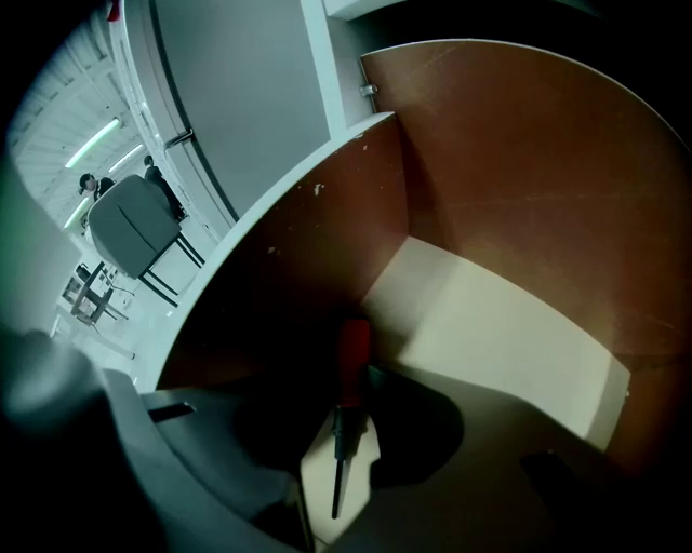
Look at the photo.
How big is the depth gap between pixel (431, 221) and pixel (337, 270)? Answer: Roughly 22 mm.
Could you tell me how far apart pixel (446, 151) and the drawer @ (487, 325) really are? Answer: Roughly 112 mm.
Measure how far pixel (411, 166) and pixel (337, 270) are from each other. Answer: Somewhere around 76 mm.
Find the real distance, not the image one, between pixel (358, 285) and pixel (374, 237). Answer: Just about 34 mm.
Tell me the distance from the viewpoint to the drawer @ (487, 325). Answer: Around 91 mm.
